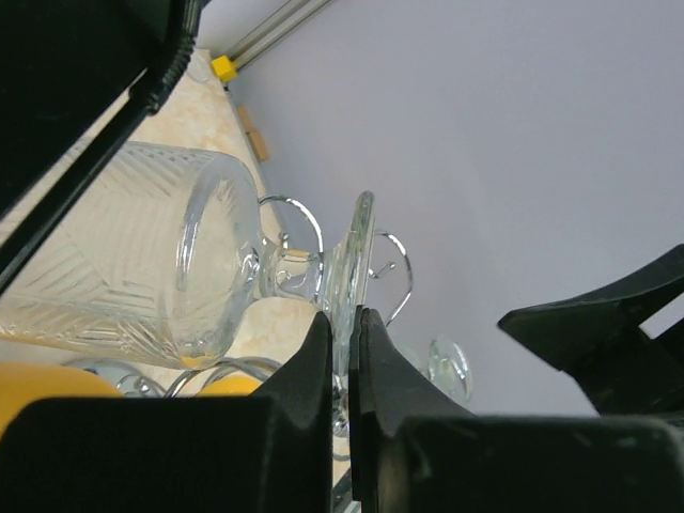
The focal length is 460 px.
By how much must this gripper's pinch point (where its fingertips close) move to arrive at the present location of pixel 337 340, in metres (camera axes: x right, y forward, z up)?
(-0.004, -0.036, -0.001)

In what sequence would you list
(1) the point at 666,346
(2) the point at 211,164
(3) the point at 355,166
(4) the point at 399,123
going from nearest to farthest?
1. (2) the point at 211,164
2. (1) the point at 666,346
3. (4) the point at 399,123
4. (3) the point at 355,166

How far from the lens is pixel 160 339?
14.1 centimetres

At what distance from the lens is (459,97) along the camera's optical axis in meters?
0.644

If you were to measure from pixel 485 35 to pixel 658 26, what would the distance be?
0.196 metres

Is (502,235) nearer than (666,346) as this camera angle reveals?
No

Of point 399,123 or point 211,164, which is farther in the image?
point 399,123

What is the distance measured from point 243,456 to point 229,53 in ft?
2.753

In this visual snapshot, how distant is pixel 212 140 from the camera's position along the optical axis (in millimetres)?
698

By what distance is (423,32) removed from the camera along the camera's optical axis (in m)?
0.644

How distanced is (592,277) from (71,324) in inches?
25.05

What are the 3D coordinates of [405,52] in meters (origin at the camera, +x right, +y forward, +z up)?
(0.092, 0.664, 0.294)

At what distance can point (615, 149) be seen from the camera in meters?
0.569

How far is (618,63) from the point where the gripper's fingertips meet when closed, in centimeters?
57.3

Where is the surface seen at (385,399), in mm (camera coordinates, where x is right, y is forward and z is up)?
(7, 77, -24)

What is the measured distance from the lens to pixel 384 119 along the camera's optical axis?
70.6cm

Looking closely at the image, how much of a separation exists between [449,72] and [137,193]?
0.597 m

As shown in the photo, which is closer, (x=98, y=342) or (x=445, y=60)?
(x=98, y=342)

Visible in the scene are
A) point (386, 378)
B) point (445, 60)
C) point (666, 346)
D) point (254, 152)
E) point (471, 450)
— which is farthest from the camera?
point (254, 152)

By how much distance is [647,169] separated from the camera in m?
0.557

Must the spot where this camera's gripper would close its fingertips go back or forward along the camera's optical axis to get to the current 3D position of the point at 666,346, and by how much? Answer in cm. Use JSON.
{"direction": "forward", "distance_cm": 10.4}

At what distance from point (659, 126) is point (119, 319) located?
624 mm

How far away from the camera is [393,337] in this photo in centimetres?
79.6

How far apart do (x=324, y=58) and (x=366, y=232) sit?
2.170 feet

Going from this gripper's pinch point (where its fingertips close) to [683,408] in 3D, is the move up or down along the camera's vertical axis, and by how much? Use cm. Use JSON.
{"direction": "down", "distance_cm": 5.6}

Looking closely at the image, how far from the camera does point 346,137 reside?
74.3 centimetres

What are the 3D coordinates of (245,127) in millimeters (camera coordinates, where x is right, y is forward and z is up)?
(-168, 807, 224)
